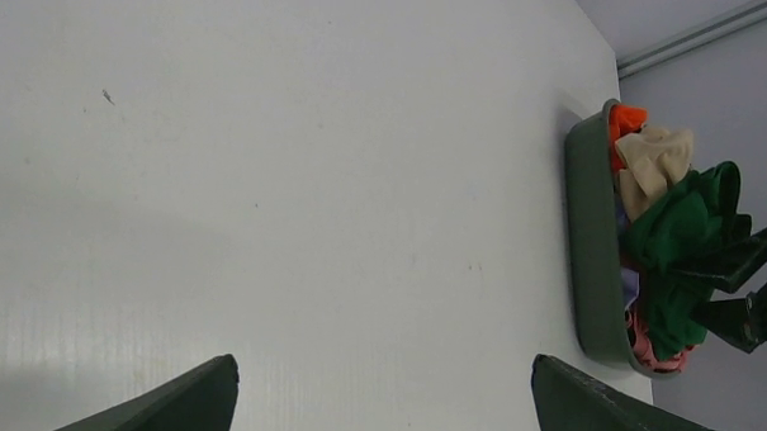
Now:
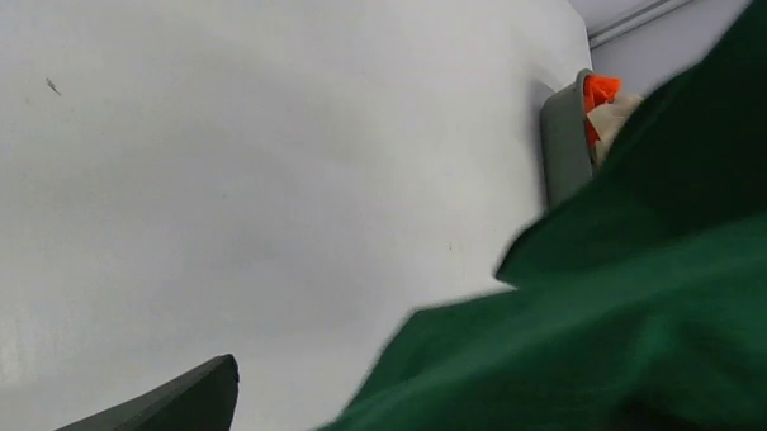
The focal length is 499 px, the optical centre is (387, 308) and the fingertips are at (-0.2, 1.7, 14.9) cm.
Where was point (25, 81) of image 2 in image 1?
[86, 89]
